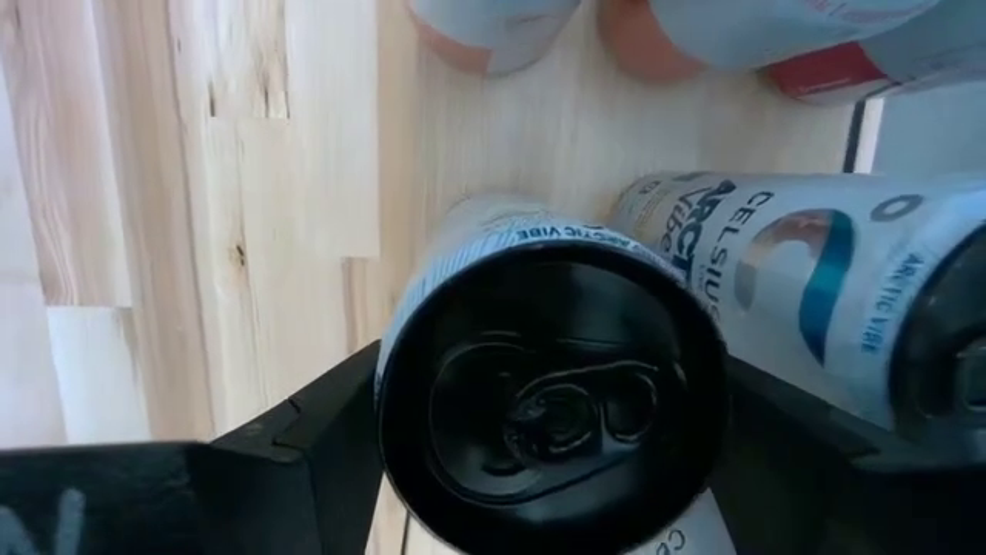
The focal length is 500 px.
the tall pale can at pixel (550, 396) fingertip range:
2.8 cm
